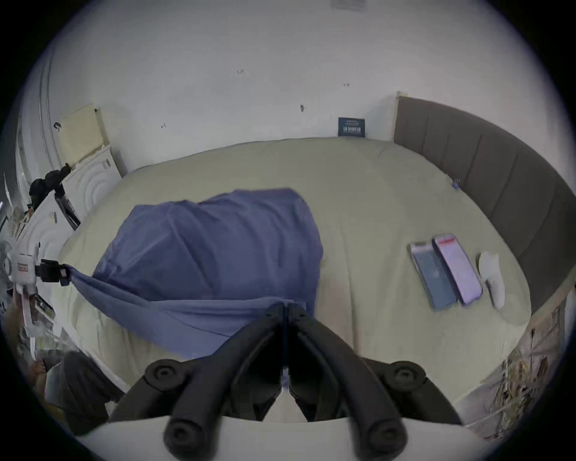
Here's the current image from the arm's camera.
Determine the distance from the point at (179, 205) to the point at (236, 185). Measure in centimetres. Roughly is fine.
Approximately 19 centimetres.
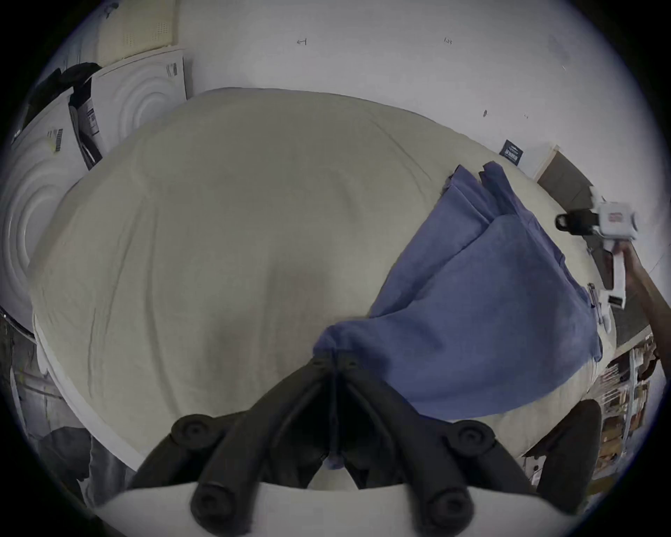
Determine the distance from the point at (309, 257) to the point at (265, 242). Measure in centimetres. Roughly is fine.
Approximately 4 centimetres.
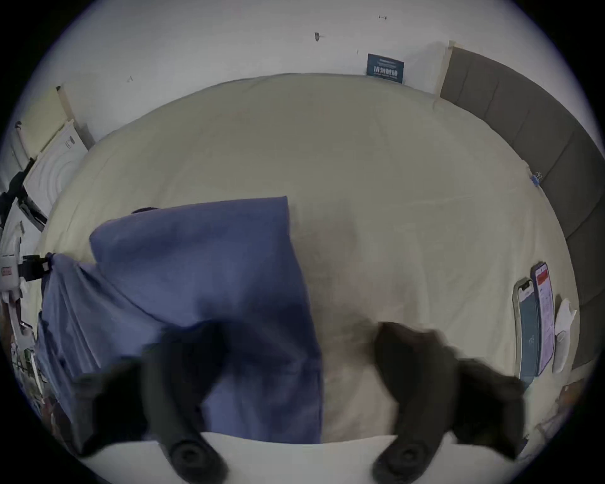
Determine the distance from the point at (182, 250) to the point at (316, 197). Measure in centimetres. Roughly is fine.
Approximately 11 centimetres.
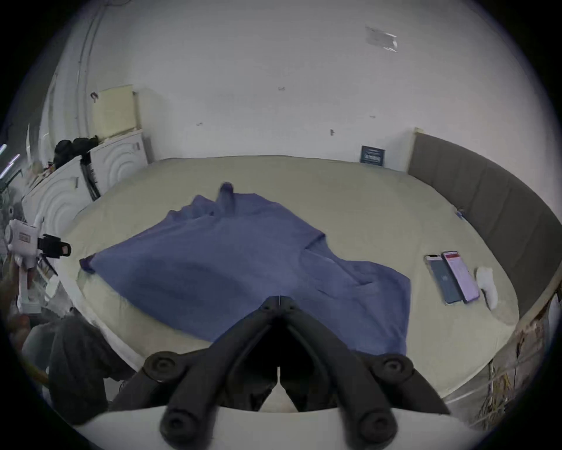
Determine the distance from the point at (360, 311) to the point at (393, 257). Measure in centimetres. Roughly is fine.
Approximately 19 centimetres.
